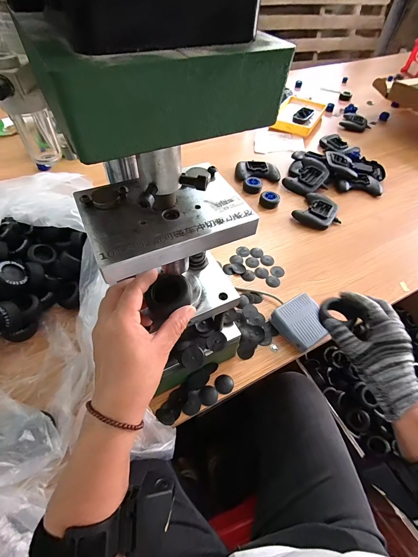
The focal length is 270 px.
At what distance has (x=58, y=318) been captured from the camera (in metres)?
0.478

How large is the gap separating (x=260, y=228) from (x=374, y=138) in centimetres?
79.0

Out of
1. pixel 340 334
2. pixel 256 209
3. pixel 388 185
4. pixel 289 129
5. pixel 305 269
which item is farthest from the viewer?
pixel 289 129

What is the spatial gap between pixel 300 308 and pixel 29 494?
452 millimetres

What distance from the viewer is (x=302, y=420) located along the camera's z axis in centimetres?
51.8

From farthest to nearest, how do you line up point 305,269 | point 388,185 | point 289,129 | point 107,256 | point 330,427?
point 289,129 > point 388,185 > point 305,269 > point 330,427 > point 107,256

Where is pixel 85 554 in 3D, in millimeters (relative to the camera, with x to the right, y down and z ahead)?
(-90, 202, 200)

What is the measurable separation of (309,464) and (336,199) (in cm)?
68.2

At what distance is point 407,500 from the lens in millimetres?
320

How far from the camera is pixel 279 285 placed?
22.54 inches

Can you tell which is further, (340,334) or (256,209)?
(256,209)

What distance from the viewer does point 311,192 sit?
0.768 m

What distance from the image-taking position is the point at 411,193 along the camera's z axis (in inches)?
34.77

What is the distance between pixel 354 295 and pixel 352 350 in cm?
8.1

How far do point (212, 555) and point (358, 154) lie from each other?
111.9 centimetres

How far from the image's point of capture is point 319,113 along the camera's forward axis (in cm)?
109.1

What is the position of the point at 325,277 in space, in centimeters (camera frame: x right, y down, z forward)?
(26.4, -0.3, 62.1)

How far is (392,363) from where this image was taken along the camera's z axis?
12.83 inches

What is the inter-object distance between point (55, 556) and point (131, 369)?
0.139m

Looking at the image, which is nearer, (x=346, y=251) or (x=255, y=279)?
(x=255, y=279)

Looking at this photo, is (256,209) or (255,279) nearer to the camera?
(255,279)

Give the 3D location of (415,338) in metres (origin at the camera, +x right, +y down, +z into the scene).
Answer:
(0.719, 0.208, 0.953)

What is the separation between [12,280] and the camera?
43.7 cm
